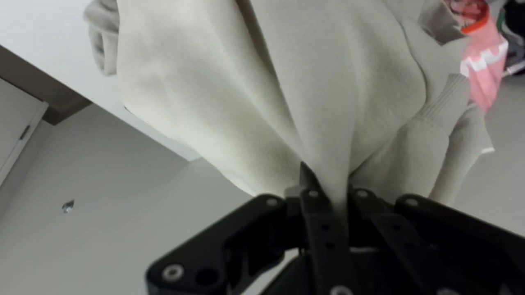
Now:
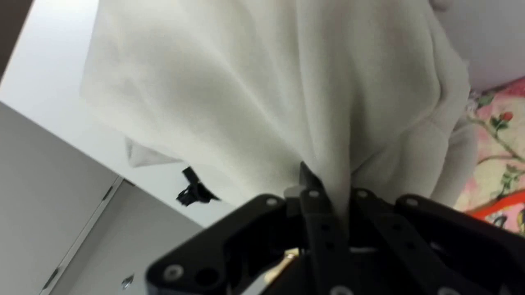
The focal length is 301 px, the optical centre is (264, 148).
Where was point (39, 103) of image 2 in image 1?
out of view
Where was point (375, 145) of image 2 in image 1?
moved
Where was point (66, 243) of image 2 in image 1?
out of view
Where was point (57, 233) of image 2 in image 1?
out of view
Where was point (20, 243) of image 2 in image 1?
out of view
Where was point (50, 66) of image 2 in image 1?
out of view
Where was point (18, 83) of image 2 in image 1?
out of view
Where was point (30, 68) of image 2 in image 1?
out of view
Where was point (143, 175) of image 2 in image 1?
[90, 83]
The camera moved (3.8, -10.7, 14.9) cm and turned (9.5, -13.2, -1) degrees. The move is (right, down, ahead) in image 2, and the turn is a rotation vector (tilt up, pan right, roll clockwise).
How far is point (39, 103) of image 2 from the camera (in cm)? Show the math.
In image 1: out of view, so can't triangulate
Depth: about 62.1 cm
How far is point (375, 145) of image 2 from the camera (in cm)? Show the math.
In image 1: it moved, so can't triangulate
Depth: about 15.1 cm
